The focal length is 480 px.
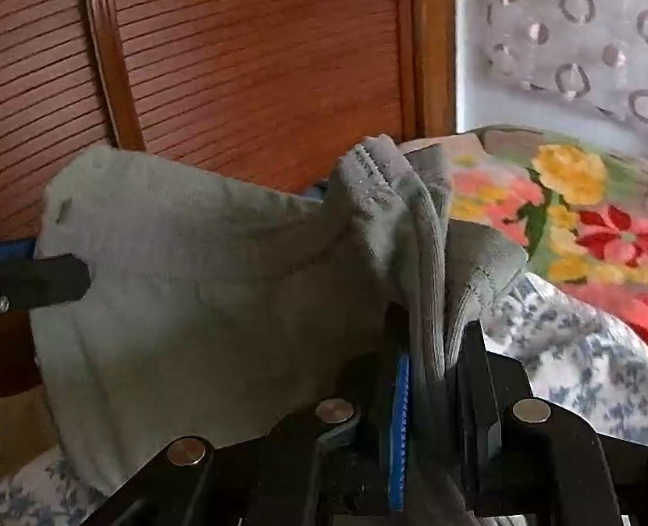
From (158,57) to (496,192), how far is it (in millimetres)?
696

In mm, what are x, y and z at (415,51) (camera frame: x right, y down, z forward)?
(216, -526, 1128)

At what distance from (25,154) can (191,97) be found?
0.31 metres

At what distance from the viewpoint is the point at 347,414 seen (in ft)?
0.27

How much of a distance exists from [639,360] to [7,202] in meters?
0.96

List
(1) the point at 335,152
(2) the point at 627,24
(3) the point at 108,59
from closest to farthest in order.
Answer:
(3) the point at 108,59 → (1) the point at 335,152 → (2) the point at 627,24

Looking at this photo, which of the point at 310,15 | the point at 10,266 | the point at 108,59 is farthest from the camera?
the point at 310,15

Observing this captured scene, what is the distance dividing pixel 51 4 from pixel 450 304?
2.534ft

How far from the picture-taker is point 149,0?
68.1 centimetres

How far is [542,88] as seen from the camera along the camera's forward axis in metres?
1.83

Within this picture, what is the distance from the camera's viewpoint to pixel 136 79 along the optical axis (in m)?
0.73

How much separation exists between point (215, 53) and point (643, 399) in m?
0.86

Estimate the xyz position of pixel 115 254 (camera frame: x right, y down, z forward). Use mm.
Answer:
(-78, -1, 171)

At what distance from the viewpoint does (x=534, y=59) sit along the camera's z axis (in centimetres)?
178.5

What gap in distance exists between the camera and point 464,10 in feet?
6.32

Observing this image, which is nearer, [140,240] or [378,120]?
[140,240]

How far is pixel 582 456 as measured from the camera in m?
0.06

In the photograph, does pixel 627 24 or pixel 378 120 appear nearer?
pixel 378 120

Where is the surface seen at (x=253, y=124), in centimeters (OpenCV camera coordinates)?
(-14.3, -26.3, 92.3)

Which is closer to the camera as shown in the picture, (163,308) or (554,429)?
(554,429)

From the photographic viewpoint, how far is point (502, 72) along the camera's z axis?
1949mm

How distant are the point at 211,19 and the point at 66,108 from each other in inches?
11.53

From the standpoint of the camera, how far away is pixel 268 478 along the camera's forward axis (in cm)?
7.0
